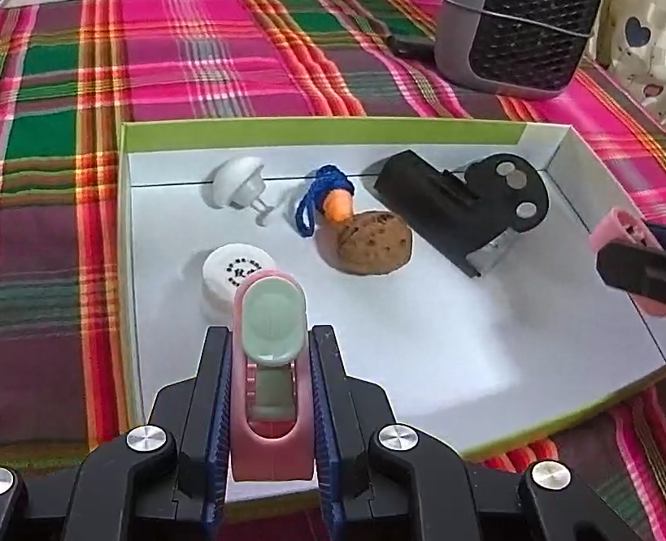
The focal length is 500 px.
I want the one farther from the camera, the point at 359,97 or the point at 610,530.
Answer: I'd go with the point at 359,97.
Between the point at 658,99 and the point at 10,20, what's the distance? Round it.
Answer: roughly 0.95 m
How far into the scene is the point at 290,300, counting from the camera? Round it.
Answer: That's 0.12 m.
